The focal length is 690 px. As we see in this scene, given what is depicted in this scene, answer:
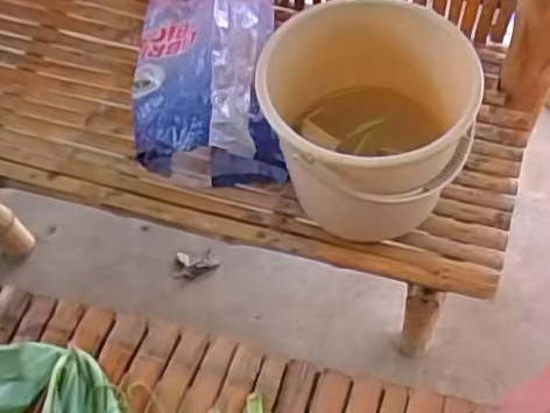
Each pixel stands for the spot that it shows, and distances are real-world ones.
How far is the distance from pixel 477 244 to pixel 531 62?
1.175ft

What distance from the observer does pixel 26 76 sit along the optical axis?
1.37 m

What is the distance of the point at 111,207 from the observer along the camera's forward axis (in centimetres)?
122.4

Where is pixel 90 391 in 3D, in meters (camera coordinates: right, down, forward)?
(-0.161, 0.165, 0.655)

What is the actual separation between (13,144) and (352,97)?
1.984 ft

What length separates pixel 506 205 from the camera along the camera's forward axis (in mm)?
1144

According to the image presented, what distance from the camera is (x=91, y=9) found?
1.46 meters

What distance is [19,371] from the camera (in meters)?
0.69

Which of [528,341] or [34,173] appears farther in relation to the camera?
[528,341]

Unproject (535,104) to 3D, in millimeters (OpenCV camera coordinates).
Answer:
(506, -198, 1266)

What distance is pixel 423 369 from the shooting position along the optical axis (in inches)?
58.39

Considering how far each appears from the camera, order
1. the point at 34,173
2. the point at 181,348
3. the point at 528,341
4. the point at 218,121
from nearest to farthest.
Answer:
the point at 181,348 → the point at 218,121 → the point at 34,173 → the point at 528,341

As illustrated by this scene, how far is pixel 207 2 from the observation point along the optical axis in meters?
1.23

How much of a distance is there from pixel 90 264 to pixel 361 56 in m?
0.87

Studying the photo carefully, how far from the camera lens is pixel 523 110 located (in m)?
1.28

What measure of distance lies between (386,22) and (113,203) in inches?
21.71

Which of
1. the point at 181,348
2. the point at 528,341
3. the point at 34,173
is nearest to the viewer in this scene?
the point at 181,348

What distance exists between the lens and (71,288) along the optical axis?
5.434 ft

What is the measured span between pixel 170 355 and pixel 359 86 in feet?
1.96

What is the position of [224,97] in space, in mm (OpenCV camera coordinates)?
(-73, -170, 1085)

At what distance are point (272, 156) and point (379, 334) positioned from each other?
59.4cm

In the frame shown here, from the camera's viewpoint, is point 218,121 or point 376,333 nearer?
point 218,121
